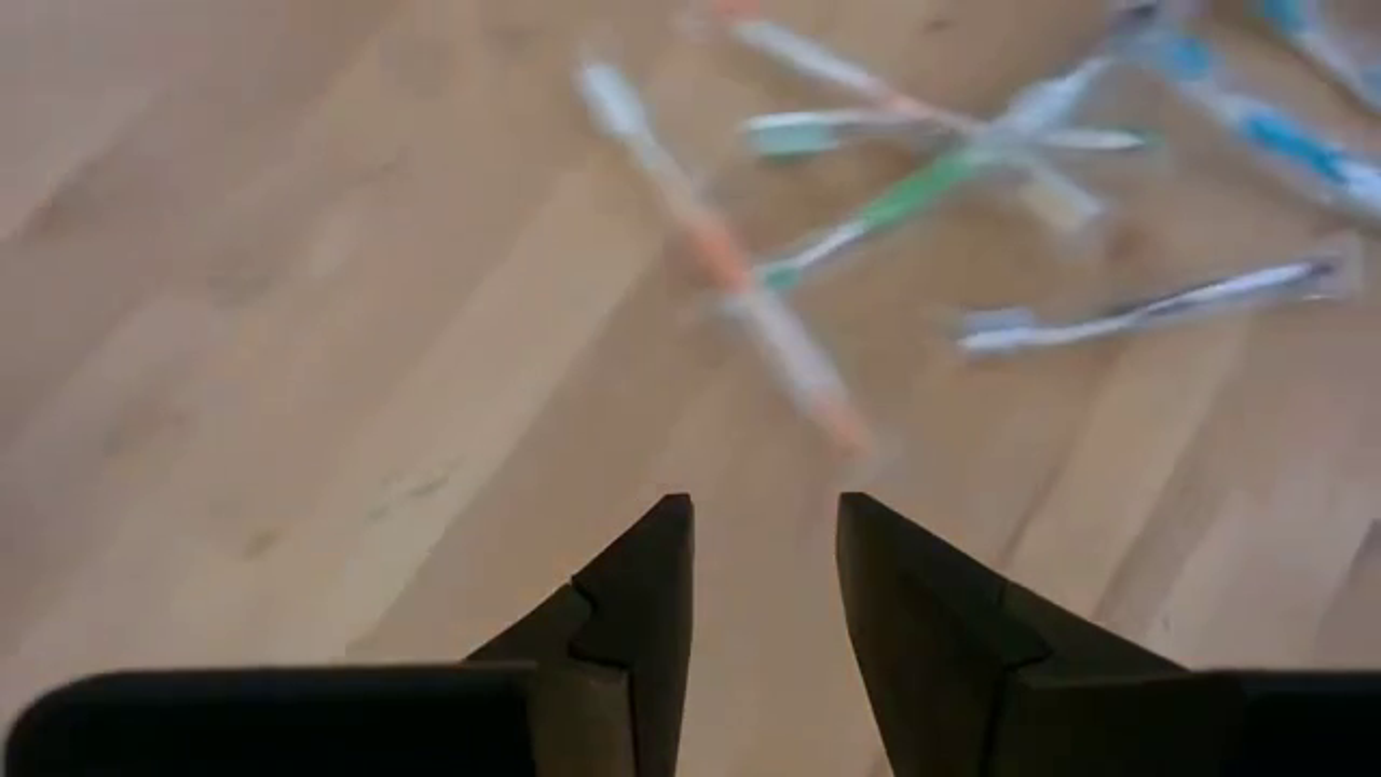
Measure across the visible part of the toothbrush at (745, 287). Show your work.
True size: about 19.6 cm
Edge pixels: (583, 62), (866, 454)
Size in pixels = sqrt((866 - 583)^2 + (454 - 62)^2) = 483 px
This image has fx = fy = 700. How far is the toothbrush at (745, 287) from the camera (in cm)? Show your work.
Distance = focal length * true size / size in pixels = 700 * 19.6 / 483 = 28.4 cm
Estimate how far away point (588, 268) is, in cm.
27.5
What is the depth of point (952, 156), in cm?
30.0
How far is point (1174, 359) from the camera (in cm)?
30.5
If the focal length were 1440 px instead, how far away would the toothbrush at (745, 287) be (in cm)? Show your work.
Distance = focal length * true size / size in pixels = 1440 * 19.6 / 483 = 58.4 cm
